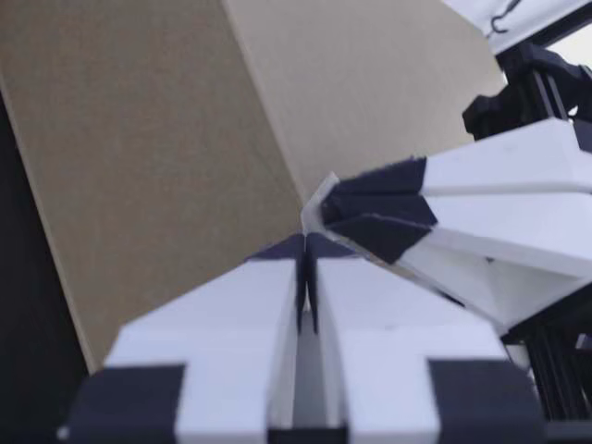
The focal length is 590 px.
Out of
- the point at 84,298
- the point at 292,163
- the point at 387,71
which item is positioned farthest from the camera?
the point at 387,71

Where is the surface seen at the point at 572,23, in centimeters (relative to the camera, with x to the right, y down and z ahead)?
(28.1, -21.3, 64.2)

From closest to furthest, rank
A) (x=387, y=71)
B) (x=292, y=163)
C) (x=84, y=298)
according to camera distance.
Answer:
(x=292, y=163), (x=84, y=298), (x=387, y=71)

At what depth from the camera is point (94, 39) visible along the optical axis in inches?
8.93

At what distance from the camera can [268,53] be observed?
201 millimetres

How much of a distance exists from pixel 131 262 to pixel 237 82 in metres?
0.080

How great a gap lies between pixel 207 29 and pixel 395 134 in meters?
0.101

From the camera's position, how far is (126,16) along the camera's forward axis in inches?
8.52

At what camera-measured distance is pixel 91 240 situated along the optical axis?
0.764 ft

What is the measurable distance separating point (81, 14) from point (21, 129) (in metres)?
0.059

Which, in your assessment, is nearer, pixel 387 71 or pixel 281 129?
pixel 281 129

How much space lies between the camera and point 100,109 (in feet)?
0.746

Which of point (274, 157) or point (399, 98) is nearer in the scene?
point (274, 157)

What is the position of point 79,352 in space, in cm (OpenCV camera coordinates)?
(-9.3, 5.3, 23.3)

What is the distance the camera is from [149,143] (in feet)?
0.700

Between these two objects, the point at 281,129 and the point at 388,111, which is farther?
the point at 388,111

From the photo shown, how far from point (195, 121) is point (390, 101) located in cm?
10.8

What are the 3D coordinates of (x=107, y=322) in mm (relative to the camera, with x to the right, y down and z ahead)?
(-80, 40, 229)

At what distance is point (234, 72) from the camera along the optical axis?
0.191 m

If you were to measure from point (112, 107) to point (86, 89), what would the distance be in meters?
0.017

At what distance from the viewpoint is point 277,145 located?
0.185 metres

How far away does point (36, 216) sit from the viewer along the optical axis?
24.6cm
